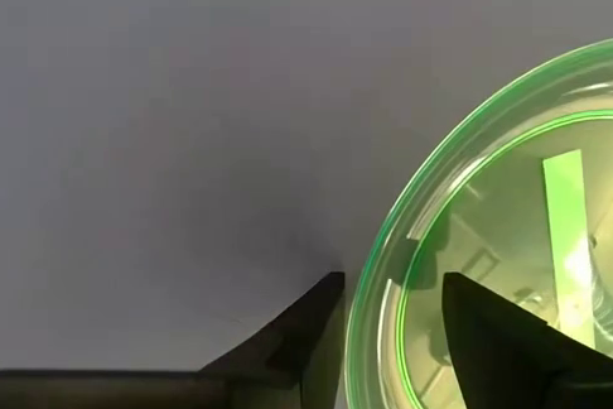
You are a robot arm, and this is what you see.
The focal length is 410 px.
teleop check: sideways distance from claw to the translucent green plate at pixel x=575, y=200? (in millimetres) 57 millimeters to the right
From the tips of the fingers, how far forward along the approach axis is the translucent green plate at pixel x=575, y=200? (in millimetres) 22 millimeters
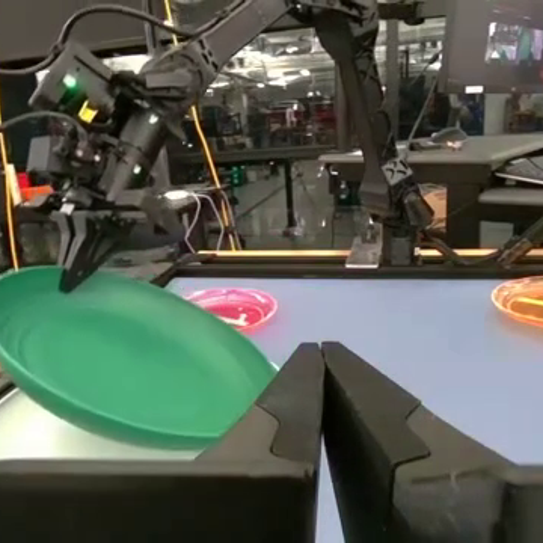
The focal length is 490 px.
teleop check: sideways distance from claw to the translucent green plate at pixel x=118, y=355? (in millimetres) 146 millimeters to the left
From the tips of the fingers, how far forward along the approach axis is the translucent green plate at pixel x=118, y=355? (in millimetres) 282 millimeters
